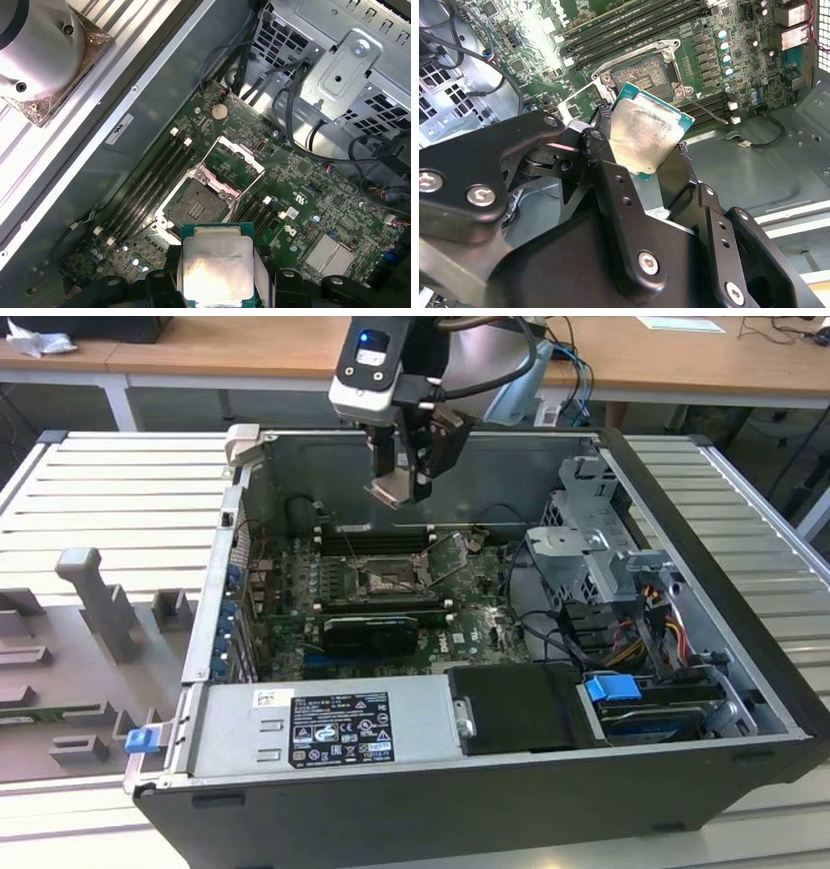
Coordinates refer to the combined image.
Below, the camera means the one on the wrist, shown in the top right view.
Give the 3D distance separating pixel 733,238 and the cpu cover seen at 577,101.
Best guess: 25.2 cm.
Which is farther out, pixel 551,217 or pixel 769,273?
Pixel 551,217, by depth.
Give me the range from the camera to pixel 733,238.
It's about 9.1 cm away.
